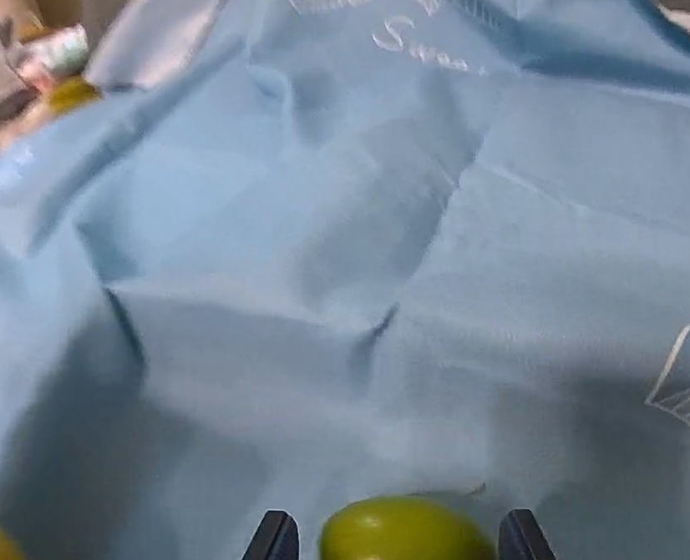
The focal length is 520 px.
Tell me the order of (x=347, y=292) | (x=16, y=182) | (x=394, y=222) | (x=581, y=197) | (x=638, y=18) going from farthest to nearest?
(x=16, y=182), (x=638, y=18), (x=581, y=197), (x=394, y=222), (x=347, y=292)

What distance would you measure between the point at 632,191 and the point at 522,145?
6.2 cm

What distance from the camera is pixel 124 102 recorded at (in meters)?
0.399

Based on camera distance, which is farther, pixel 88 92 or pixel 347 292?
pixel 88 92

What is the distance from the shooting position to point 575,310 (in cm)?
14.3

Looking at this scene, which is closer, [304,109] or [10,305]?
[10,305]

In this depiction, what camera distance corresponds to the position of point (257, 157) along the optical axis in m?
0.278

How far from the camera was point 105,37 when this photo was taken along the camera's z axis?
462mm

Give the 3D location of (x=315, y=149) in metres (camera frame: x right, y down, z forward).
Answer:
(-0.013, -0.057, 0.219)

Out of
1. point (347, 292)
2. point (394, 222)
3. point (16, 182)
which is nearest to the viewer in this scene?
point (347, 292)

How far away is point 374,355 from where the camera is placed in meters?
0.151

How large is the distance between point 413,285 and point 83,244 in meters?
0.146

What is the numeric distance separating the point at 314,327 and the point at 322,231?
0.038 m

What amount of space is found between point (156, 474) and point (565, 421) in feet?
0.433

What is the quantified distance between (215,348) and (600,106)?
0.271 m

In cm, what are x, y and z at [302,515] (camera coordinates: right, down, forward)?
(-1.4, 6.8, 14.0)

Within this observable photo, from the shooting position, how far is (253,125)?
0.999 feet

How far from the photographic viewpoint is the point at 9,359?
0.199 meters

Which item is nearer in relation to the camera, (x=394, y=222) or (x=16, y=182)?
(x=394, y=222)

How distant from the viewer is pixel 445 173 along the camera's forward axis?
0.731ft

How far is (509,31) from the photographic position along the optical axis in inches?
12.50

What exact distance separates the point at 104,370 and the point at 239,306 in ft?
0.188

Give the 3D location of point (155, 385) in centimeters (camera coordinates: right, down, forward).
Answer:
(-7.0, 3.6, 17.8)
